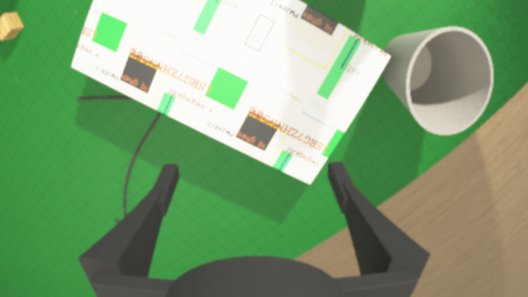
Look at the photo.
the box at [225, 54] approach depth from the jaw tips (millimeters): 100
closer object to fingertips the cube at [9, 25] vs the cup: cup
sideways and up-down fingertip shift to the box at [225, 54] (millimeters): left: 22, up: 48
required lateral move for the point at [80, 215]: left
